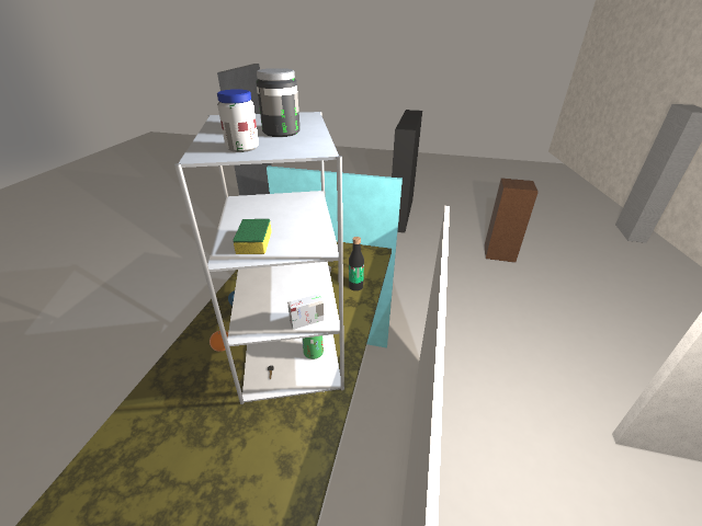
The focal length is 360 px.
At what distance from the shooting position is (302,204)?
3.475 ft

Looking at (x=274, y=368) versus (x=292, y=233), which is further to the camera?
(x=274, y=368)

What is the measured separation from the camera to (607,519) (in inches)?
59.26

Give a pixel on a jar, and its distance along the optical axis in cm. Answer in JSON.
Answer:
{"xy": [238, 119], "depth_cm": 67.4}

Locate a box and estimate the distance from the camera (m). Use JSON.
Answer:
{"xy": [306, 311], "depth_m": 0.950}

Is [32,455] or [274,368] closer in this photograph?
[274,368]

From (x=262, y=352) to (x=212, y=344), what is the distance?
16.3 cm

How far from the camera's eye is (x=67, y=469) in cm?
89.8

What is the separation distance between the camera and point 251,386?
1094 millimetres

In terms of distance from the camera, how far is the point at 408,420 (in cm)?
187.0

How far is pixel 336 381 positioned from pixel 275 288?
1.111ft

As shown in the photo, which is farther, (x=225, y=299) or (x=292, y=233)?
(x=225, y=299)

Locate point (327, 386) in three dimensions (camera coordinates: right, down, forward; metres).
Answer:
(-0.071, 0.372, 1.095)

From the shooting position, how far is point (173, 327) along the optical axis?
7.928ft

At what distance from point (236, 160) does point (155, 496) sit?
2.610 ft

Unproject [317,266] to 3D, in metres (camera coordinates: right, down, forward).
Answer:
(-0.111, 0.013, 1.205)

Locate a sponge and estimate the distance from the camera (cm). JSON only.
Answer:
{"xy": [252, 237], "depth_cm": 82.7}

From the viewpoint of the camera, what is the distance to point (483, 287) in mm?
2782

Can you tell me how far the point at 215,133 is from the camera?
0.825 metres

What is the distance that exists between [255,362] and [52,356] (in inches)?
72.50
